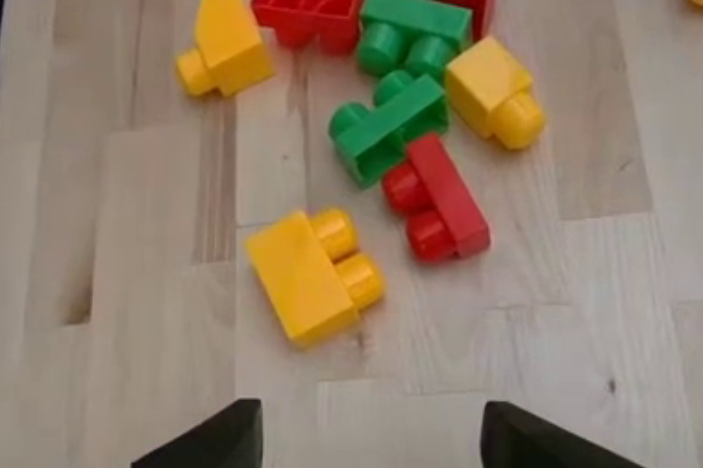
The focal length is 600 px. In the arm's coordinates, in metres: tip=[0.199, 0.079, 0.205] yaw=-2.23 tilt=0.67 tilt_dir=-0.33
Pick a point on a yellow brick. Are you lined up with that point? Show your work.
Yellow brick: at (315, 274)
Spot straight below the gripper: (444, 459)
Gap right in the image ≈ -0.060 m
Gap up in the image ≈ 0.094 m
Image right, in the arm's axes = (cos(yaw), sin(yaw)) = (cos(-2.23), sin(-2.23)) = (-0.612, -0.790)
Image up, in the arm's axes = (-sin(yaw), cos(yaw)) = (0.790, -0.612)
Move = gap right × image right + gap up × image up = -0.060 × (-0.612, -0.790) + 0.094 × (0.790, -0.612) = (0.111, -0.010) m
Target = tip + move = (0.199, 0.079) + (0.111, -0.010) = (0.310, 0.069) m
Length of the move = √(0.111² + (-0.010)²) = 0.111 m
Lined up (within 0.02 m)? 0.111 ≥ 0.02, so no
